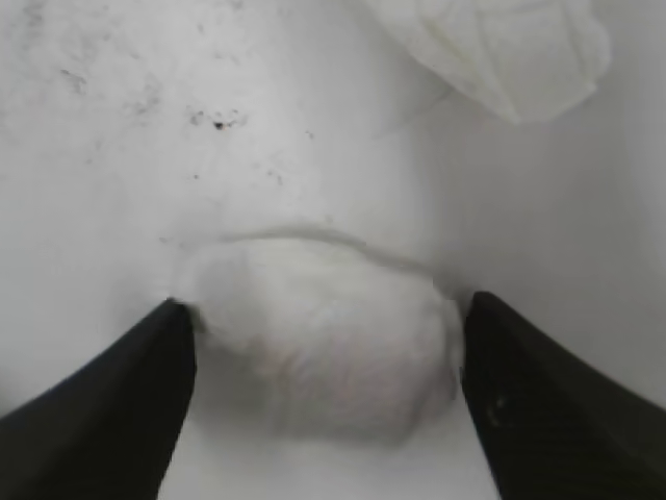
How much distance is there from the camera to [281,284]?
109mm

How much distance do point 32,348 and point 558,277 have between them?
0.119 m

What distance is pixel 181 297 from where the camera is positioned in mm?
113

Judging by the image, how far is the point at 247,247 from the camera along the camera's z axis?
0.110m

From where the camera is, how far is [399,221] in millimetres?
108

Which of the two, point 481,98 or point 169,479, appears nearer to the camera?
point 481,98

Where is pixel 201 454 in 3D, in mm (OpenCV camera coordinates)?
(-33, 55, 126)

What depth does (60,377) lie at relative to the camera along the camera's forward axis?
12.1 centimetres

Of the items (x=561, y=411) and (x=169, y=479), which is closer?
(x=561, y=411)

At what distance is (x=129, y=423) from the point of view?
0.281ft

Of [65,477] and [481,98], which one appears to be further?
[481,98]

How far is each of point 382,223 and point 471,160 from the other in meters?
0.022

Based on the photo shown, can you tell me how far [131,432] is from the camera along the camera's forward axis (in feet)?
0.284

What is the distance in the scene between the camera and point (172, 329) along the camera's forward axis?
0.105 meters

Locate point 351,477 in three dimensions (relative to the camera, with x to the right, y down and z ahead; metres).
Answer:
(0.004, 0.060, 0.126)

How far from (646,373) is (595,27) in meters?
0.077

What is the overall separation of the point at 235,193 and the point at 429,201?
4.1cm

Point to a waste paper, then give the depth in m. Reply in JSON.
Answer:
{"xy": [328, 338], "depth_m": 0.111}
